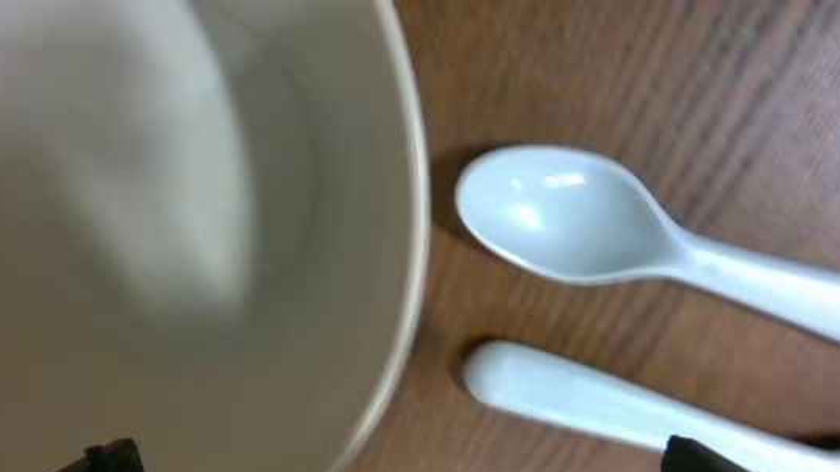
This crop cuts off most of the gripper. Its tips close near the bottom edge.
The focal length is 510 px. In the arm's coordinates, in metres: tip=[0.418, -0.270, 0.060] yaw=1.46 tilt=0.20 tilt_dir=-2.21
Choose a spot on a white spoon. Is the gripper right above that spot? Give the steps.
White spoon: at (557, 206)
Going straight down, the gripper lands at: (428, 326)
Error right in the picture ≈ 0.033 m
Error up in the picture ≈ 0.040 m
Picture right, in the arm's axes = (cos(yaw), sin(yaw)) = (cos(1.46), sin(1.46)) = (0.111, 0.994)
Picture up, in the arm's axes = (-sin(yaw), cos(yaw)) = (-0.994, 0.111)
Move = error right × picture right + error up × picture up = 0.033 × (0.111, 0.994) + 0.040 × (-0.994, 0.111) = (-0.036, 0.037) m
Goal = tip + move = (0.418, -0.270) + (-0.036, 0.037) = (0.382, -0.233) m
Distance to move = √((-0.036)² + 0.037²) = 0.052 m
Lined up (within 0.02 m)? 0.052 ≥ 0.02, so no
